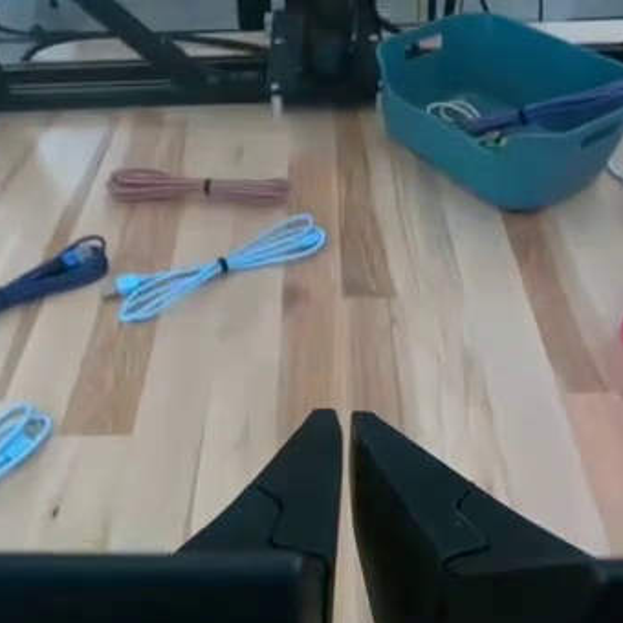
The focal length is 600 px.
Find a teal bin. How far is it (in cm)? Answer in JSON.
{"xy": [477, 57], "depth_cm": 57.6}
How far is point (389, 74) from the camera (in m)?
0.547
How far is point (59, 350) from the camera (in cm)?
41.1
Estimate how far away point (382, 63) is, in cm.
51.0
